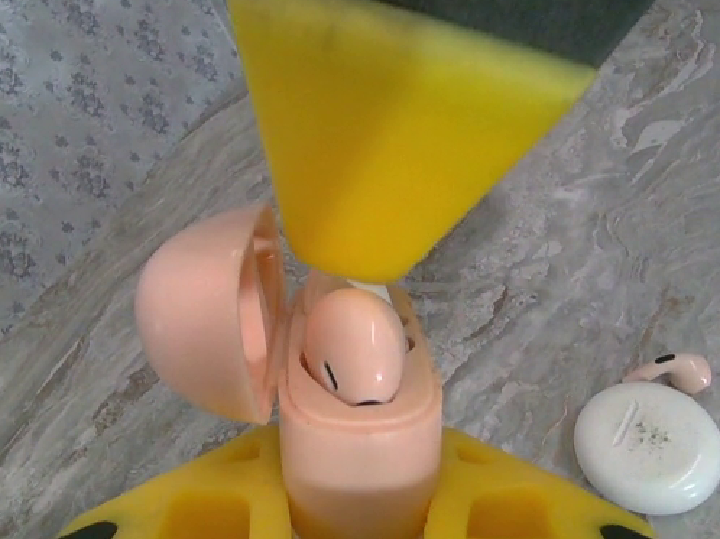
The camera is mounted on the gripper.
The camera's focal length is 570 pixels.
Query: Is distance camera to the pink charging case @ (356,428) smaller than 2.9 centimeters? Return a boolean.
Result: False
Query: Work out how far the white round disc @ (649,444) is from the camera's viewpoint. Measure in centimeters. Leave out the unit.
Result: 20.4
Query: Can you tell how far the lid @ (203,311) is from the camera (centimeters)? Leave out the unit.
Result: 6.5
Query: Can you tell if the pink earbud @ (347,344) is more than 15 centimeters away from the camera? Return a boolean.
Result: False
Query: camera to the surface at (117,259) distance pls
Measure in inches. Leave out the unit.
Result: 20.1
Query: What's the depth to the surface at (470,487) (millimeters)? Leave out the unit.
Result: 70
